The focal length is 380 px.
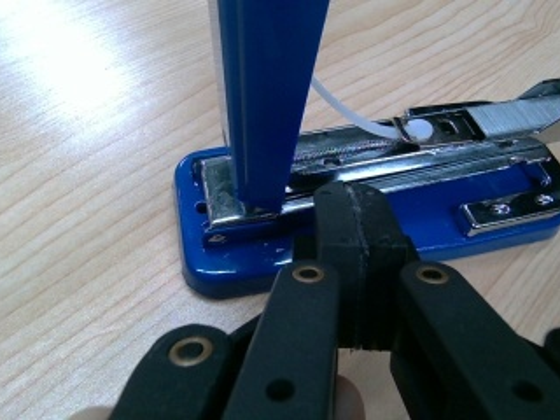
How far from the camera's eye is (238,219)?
4.11 inches

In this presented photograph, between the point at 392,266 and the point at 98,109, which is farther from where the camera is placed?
the point at 98,109

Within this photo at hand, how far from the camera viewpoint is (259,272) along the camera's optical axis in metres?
0.106

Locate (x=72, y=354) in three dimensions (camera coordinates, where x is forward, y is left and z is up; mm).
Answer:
(102, 53, -37)

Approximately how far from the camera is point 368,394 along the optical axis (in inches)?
3.88

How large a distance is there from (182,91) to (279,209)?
0.276 feet

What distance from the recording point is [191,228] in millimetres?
111

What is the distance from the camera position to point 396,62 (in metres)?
0.183

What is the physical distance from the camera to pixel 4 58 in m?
0.165

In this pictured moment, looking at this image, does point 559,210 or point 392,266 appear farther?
point 559,210

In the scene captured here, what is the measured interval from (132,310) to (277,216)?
48 millimetres

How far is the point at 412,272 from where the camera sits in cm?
7.1

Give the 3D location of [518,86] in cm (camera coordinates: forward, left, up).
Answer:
(17.9, -11.8, 6.1)

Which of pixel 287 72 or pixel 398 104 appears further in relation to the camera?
pixel 398 104

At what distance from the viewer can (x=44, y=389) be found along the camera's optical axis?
97 millimetres

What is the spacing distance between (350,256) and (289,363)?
0.031m

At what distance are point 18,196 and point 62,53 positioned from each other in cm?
7.7
